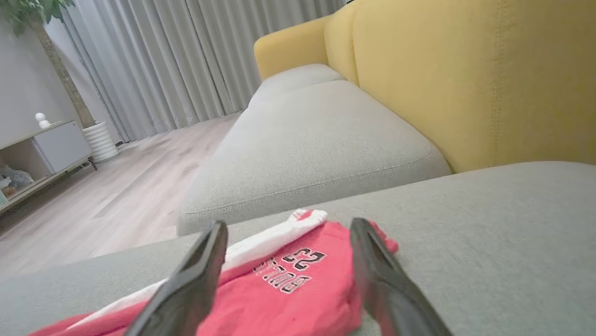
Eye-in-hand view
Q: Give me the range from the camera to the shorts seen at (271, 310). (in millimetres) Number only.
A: 228
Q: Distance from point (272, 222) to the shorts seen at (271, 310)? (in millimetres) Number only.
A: 185
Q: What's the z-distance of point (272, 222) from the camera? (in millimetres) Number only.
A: 409
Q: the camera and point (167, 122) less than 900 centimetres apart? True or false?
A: true
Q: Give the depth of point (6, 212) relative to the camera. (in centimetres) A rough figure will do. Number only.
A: 220
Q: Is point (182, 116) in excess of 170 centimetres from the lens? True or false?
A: true
